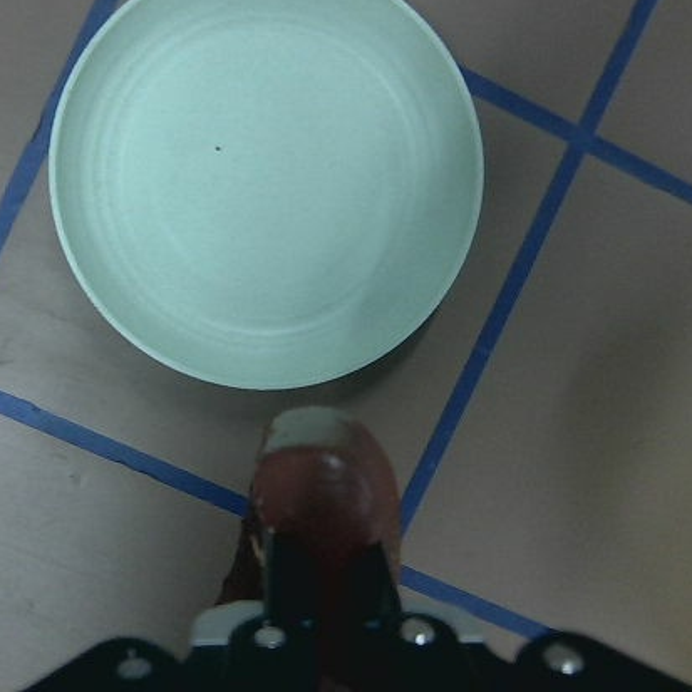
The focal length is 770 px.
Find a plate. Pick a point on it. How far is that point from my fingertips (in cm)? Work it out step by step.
Where the fingertips would meet: pixel (319, 570), depth ≈ 16.0 cm
Plate: pixel (267, 143), depth ≈ 37.8 cm
Forward = object depth − fingertip depth = 37.8 − 16.0 = 21.8 cm
Right of the fingertips ≈ -0.9 cm
Down from the fingertips ≈ -12.9 cm
Distance = √(forward² + right² + down²) = √(21.8² + (-0.9)² + (-12.9)²) = 25.3 cm
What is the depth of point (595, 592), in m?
0.415
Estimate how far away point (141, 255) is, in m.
0.372
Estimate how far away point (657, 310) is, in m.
0.410
